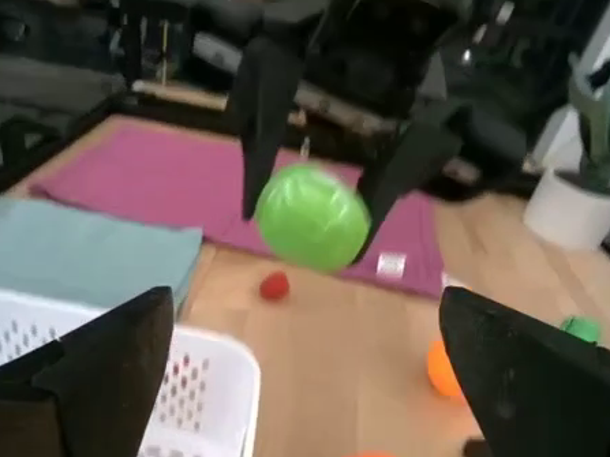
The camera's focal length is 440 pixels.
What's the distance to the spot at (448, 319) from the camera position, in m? Approximately 0.107 meters.
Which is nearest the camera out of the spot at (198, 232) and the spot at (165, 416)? Pretty sure it's the spot at (165, 416).
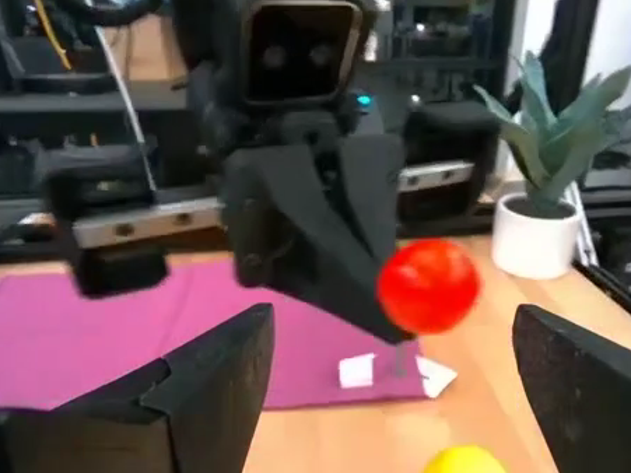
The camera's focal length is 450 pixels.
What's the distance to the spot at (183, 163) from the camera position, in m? Approximately 0.910 meters.
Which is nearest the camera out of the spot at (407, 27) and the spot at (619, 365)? Pretty sure it's the spot at (619, 365).
